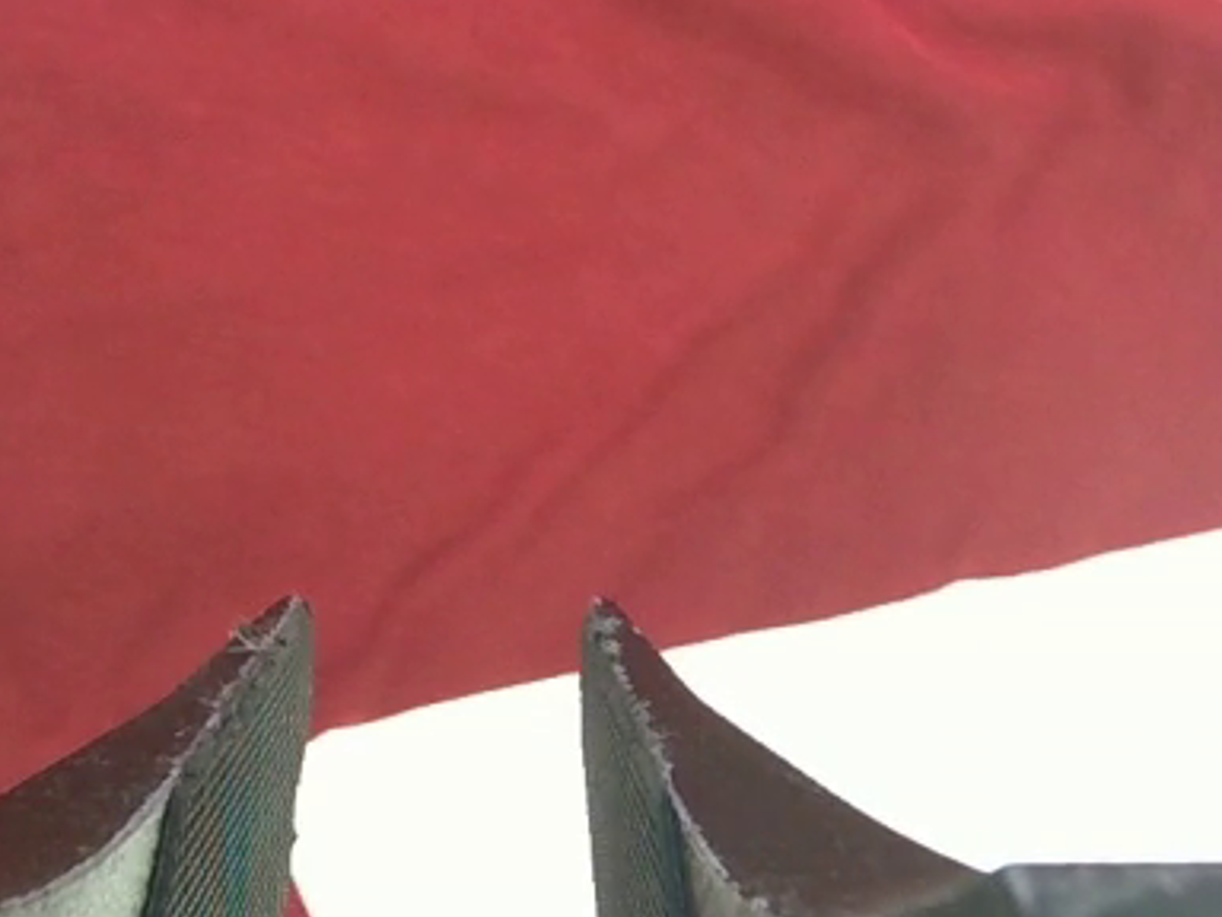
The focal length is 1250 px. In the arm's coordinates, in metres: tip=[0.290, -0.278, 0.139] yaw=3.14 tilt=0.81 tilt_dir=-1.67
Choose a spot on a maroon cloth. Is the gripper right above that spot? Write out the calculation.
Maroon cloth: at (440, 173)
Going straight down, the gripper lands at: (400, 577)
Offset right in the picture ≈ 0.008 m
Offset up in the picture ≈ 0.087 m
Picture right, in the arm's axes = (cos(yaw), sin(yaw)) = (cos(3.14), sin(3.14)) = (-1.000, 0.002)
Picture up, in the arm's axes = (-sin(yaw), cos(yaw)) = (-0.002, -1.000)
Move = offset right × picture right + offset up × picture up = 0.008 × (-1.000, 0.002) + 0.087 × (-0.002, -1.000) = (-0.008, -0.087) m
Goal = tip + move = (0.290, -0.278) + (-0.008, -0.087) = (0.282, -0.365) m
Length of the move = √((-0.008)² + (-0.087)²) = 0.087 m
Lined up (within 0.02 m)? 0.087 ≥ 0.02, so no
